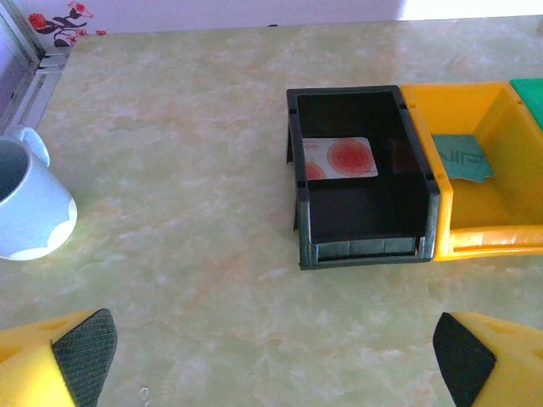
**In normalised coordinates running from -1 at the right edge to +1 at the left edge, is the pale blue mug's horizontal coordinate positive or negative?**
positive

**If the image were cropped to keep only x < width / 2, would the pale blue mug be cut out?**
no

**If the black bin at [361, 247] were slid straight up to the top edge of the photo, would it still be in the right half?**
yes

